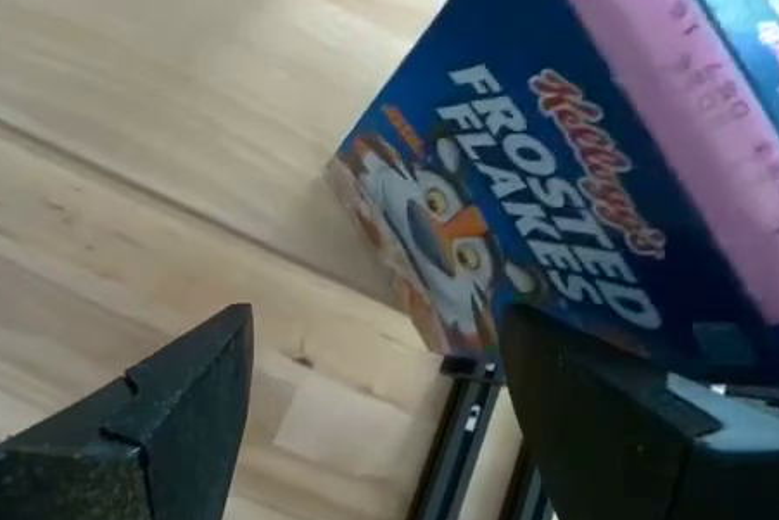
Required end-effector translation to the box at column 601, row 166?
2.8 centimetres right, 3.6 centimetres up, 1.8 centimetres back

